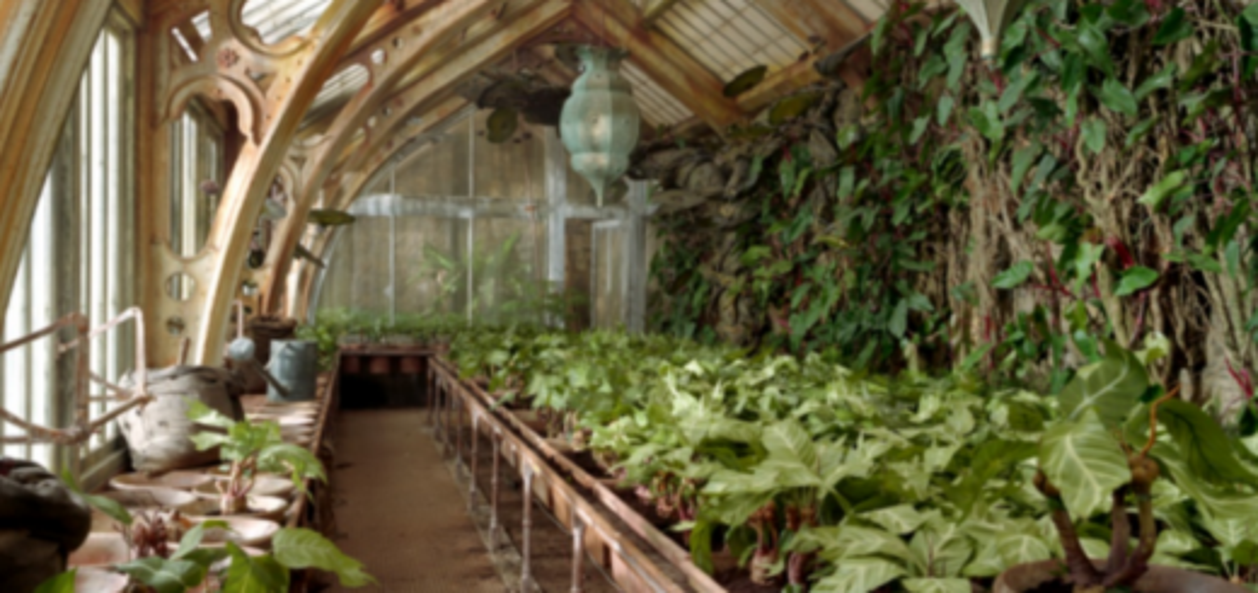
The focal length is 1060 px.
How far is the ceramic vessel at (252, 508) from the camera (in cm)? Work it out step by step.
Edge pixels: (189, 503), (287, 508)
True size ≈ 24.9 cm
Size in pixels = √((287 − 189)² + (508 − 503)²) = 98 px
Distance = focal length × true size / size in pixels = 1060 × 24.9 / 98 = 269.3 cm
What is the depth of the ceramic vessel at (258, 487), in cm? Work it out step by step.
Edge pixels: (198, 484), (295, 488)
True size ≈ 27.1 cm
Size in pixels = √((295 − 198)² + (488 − 484)²) = 97 px
Distance = focal length × true size / size in pixels = 1060 × 27.1 / 97 = 296.1 cm
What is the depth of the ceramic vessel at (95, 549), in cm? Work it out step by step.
Edge pixels: (69, 556), (128, 554)
True size ≈ 11.3 cm
Size in pixels = √((128 − 69)² + (556 − 554)²) = 59 px
Distance = focal length × true size / size in pixels = 1060 × 11.3 / 59 = 203.0 cm
